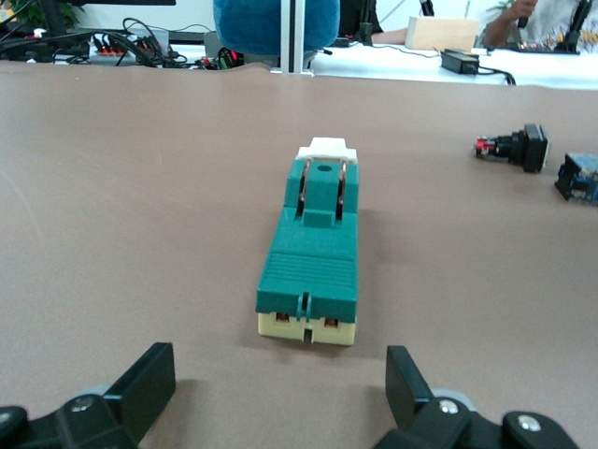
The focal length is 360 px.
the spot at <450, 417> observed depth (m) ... 0.100
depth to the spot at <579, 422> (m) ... 0.139
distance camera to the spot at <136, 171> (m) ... 0.314
